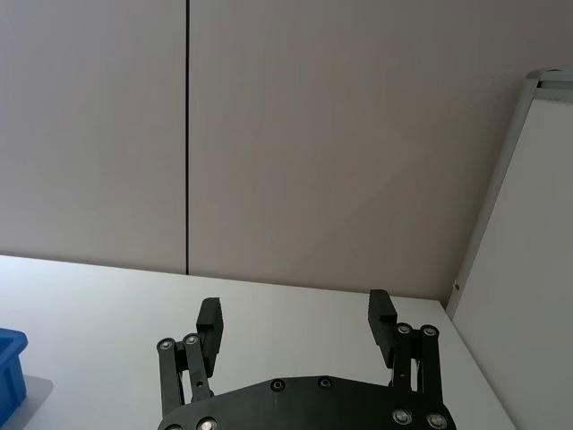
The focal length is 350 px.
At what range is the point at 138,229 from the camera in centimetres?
55.7

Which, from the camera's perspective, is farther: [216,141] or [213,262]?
[213,262]

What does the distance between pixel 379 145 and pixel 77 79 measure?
0.419 meters

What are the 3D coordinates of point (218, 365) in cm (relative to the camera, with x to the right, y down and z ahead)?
(-7.9, 17.9, 41.8)

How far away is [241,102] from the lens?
0.474 metres

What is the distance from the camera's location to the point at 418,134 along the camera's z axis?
479 mm

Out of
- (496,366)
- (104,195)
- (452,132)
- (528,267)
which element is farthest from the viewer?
(104,195)

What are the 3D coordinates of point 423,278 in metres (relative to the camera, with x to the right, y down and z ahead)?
(0.225, 0.102, 0.572)

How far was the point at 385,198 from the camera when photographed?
1.704ft

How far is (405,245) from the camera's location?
549mm

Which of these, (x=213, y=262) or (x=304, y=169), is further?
(x=213, y=262)

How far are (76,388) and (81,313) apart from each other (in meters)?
0.125

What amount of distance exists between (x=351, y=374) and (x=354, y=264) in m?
0.185

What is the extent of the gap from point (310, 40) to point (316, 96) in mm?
67

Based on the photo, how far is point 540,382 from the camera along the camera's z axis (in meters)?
0.355

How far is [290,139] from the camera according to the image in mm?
491

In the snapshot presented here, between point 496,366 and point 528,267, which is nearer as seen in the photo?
point 528,267

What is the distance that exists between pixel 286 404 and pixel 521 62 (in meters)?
0.507

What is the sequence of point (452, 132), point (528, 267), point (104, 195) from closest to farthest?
point (528, 267)
point (452, 132)
point (104, 195)

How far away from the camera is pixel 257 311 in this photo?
516 mm

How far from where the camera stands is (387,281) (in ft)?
1.900

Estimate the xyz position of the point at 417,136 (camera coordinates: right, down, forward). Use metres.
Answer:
(0.181, -0.108, 0.480)

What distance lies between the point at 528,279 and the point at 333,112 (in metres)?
0.305
